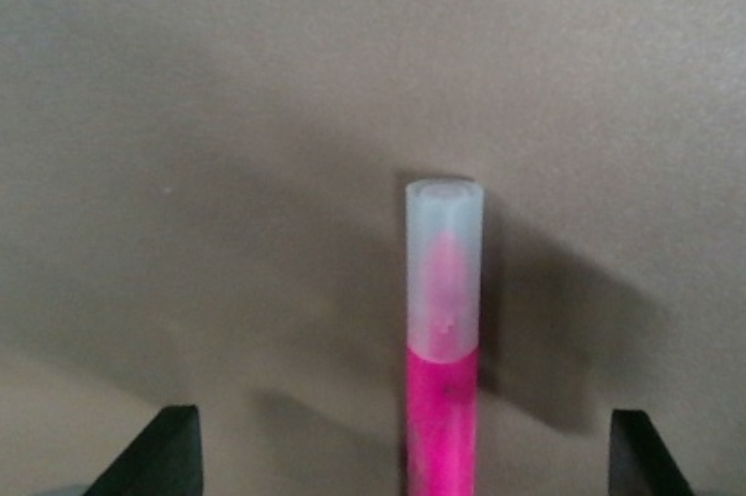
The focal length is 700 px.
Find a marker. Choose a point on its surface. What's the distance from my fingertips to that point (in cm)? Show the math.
Where the fingertips would meet: pixel (406, 452), depth ~ 16.4 cm
Marker: pixel (445, 400), depth ~ 15.0 cm
Ahead = object depth - fingertip depth = 15.0 - 16.4 = -1.4 cm
Right of the fingertips ~ 0.9 cm
Down from the fingertips ~ -1.7 cm
Distance = sqrt(ahead**2 + right**2 + down**2) = sqrt((-1.4)**2 + 0.9**2 + (-1.7)**2) = 2.4 cm
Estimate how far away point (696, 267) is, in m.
0.144
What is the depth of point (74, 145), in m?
0.148
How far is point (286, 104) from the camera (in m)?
0.141
